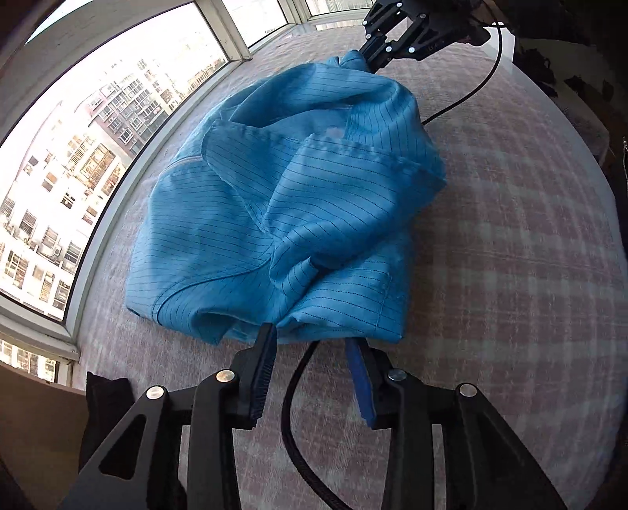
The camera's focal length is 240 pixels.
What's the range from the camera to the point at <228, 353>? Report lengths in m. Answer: about 0.199 m
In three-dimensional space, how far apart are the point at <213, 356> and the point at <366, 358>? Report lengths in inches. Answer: about 6.6 in
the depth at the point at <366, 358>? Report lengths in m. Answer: about 0.089 m
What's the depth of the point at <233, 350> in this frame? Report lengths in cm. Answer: about 19.9 cm
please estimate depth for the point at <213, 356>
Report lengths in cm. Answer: about 20.2 cm
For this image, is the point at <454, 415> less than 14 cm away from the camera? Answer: yep
